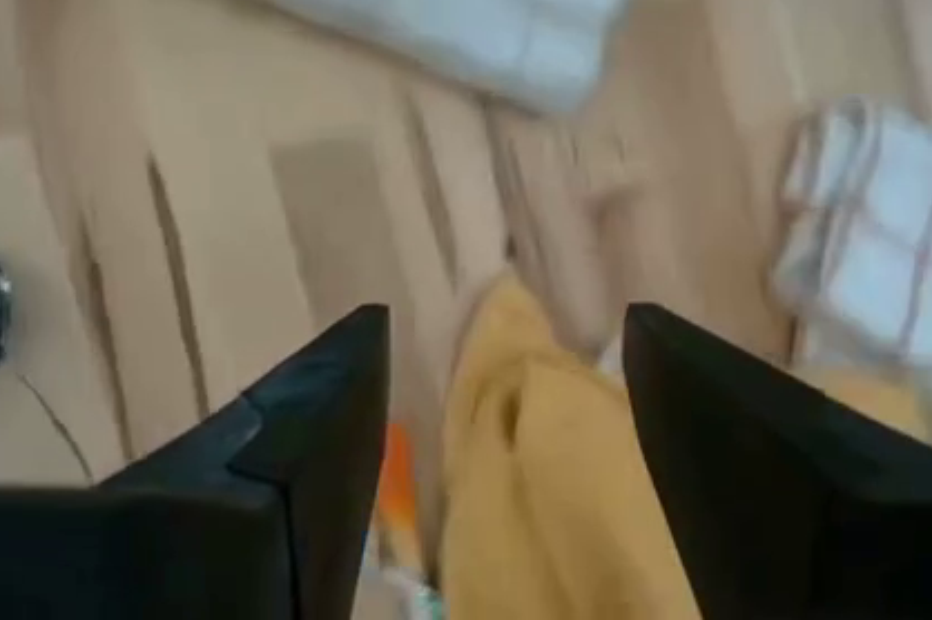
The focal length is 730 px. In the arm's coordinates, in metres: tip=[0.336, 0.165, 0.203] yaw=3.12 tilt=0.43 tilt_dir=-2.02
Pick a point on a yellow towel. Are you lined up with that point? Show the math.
Yellow towel: pixel (556, 545)
Going straight down, the gripper lands at: (379, 271)
Error right in the picture ≈ 0.067 m
Error up in the picture ≈ -0.108 m
Picture right, in the arm's axes = (cos(yaw), sin(yaw)) = (cos(3.12), sin(3.12)) = (-1.000, 0.022)
Picture up, in the arm's axes = (-sin(yaw), cos(yaw)) = (-0.022, -1.000)
Move = error right * picture right + error up * picture up = 0.067 * (-1.000, 0.022) + (-0.108) * (-0.022, -1.000) = (-0.065, 0.109) m
Goal = tip + move = (0.336, 0.165) + (-0.065, 0.109) = (0.271, 0.274) m
Length of the move = sqrt((-0.065)^2 + 0.109^2) = 0.127 m
Lined up (within 0.02 m)? 0.127 >= 0.02, so no
